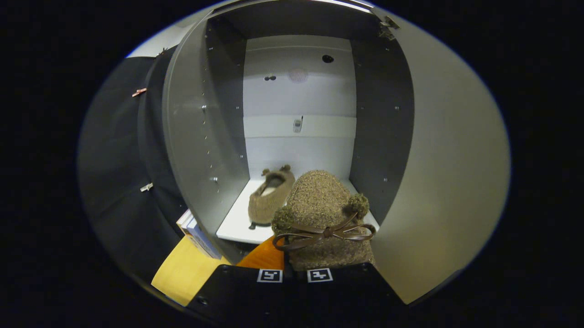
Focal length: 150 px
the open shoe cabinet at <387, 127> or the flat white shelf at <232, 226> nearer camera: open shoe cabinet
the spot at pixel <315, 150> observed depth (millimeters): 450
the spot at pixel <405, 249> camera depth (millimeters): 154
the flat white shelf at <232, 226> distance from the open shoe cabinet at <387, 127> (millimeters): 388
the spot at pixel <281, 148>-the spot at pixel <319, 276> closer to camera: spot at pixel <319, 276>
